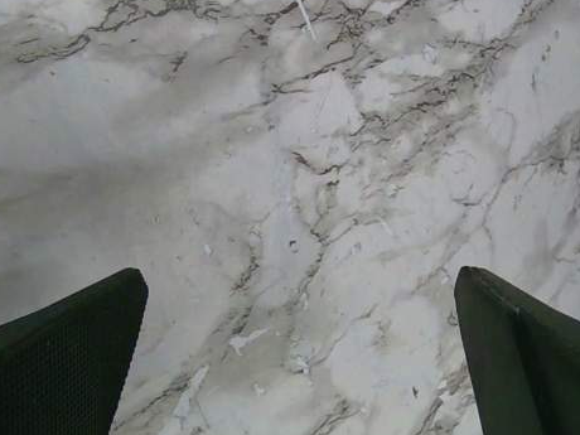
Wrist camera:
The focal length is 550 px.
Of the spot at pixel <9, 291> and the spot at pixel <203, 388>, the shallower in depth is the spot at pixel <9, 291>.
In the real scene, the spot at pixel <203, 388> and the spot at pixel <237, 237> are separated by 0.061m, point to point.
Out of the spot at pixel <455, 271> and the spot at pixel <37, 185>, the one further from the camera is the spot at pixel <455, 271>.
Along the optical axis, the spot at pixel <237, 237> lies beyond the spot at pixel <73, 136> by 0.043m.
From the look of it, the spot at pixel <435, 199> is 0.283m from the camera.
